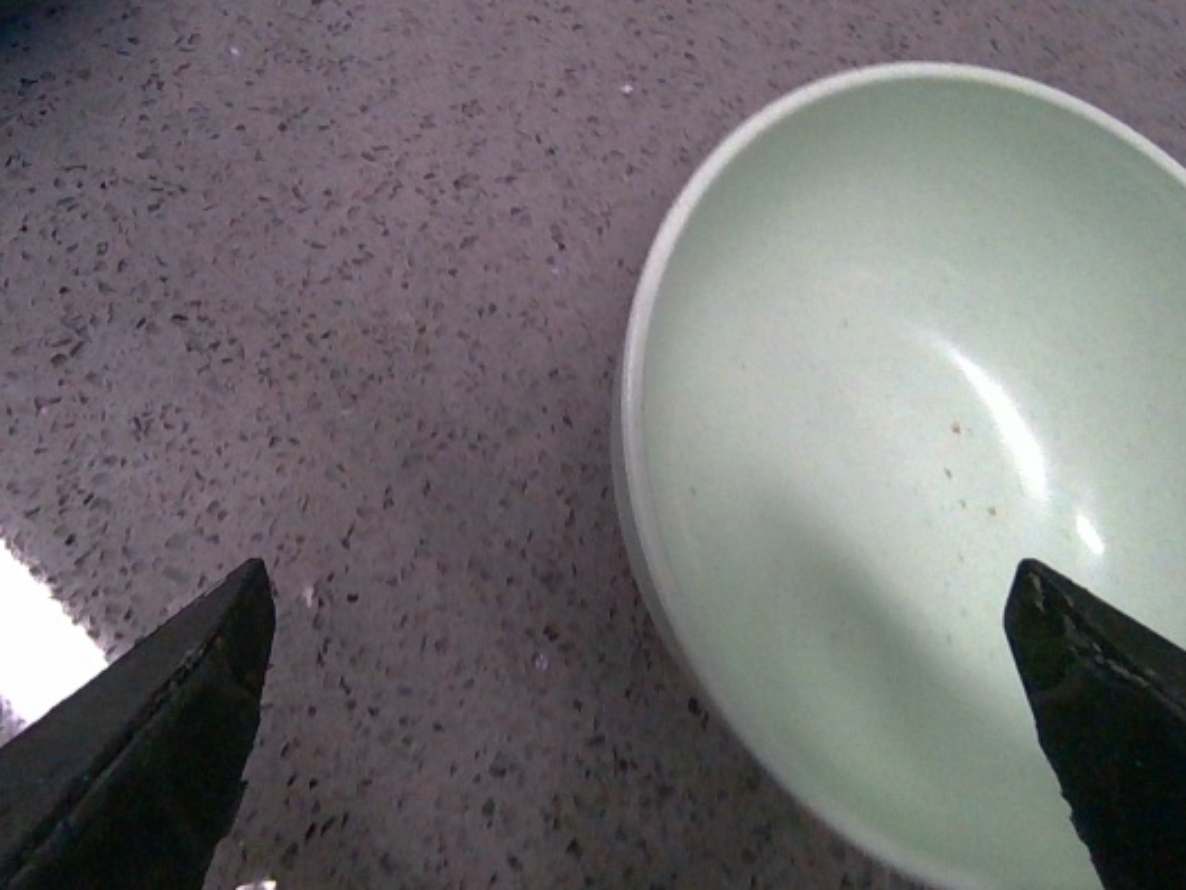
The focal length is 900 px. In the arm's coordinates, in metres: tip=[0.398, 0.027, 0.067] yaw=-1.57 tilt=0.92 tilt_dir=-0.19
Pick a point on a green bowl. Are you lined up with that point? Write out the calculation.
Green bowl: at (944, 341)
Where the gripper would land if lowered straight down: (488, 642)
Offset right in the image ≈ 0.096 m
Offset up in the image ≈ 0.066 m
Image right, in the arm's axes = (cos(yaw), sin(yaw)) = (cos(-1.57), sin(-1.57)) = (0.001, -1.000)
Image up, in the arm's axes = (-sin(yaw), cos(yaw)) = (1.000, 0.001)
Move = offset right · image right + offset up · image up = 0.096 · (0.001, -1.000) + 0.066 · (1.000, 0.001) = (0.066, -0.096) m
New position = tip + move = (0.398, 0.027) + (0.066, -0.096) = (0.464, -0.069) m
Length of the move = √(0.066² + (-0.096)²) = 0.116 m
Lined up (within 0.02 m)? 0.116 ≥ 0.02, so no
